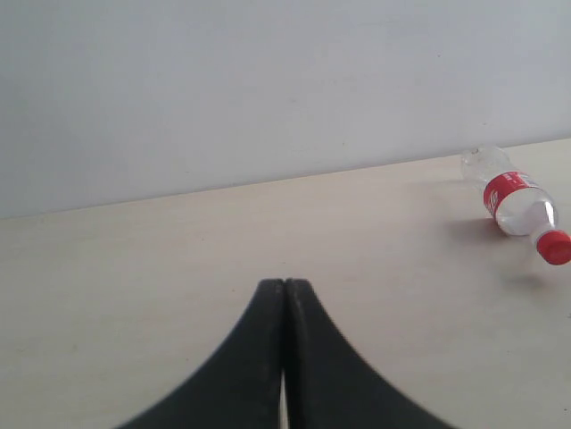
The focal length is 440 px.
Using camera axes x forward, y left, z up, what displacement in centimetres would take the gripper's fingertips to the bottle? (35.6, -25.6, 1.5)
